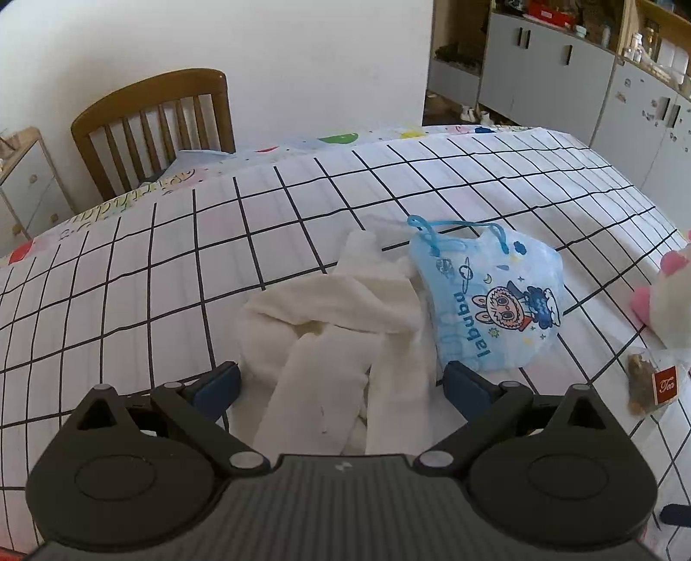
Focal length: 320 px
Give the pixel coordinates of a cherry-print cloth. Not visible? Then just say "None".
None
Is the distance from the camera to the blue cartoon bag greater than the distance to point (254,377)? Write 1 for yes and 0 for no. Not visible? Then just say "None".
1.
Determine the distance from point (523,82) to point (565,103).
~35.0 cm.
